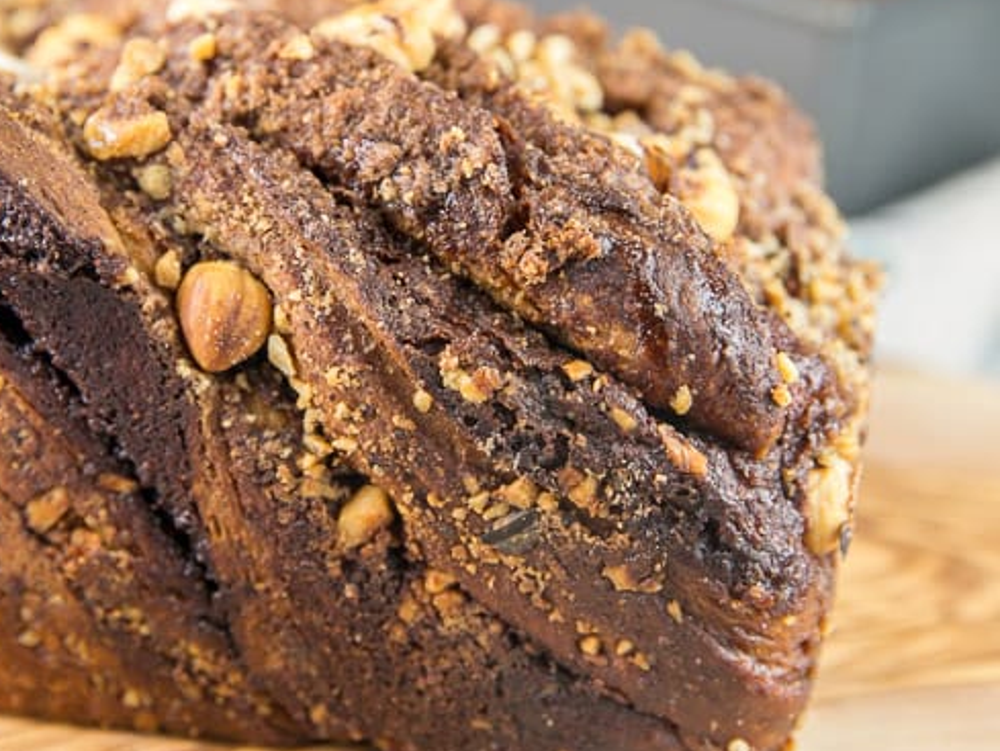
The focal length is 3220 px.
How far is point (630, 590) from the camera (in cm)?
39.0
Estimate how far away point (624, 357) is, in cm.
38.1
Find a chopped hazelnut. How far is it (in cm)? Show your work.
Pixel: (223, 314)
Edge pixels: (219, 260), (228, 369)
Size in the image = √((228 - 219)² + (369 - 260)²) = 109 px
True size ≈ 1.3 cm
Distance = focal length · true size / size in the image = 3220 · 1.3 / 109 = 38.4 cm
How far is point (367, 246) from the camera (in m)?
0.383
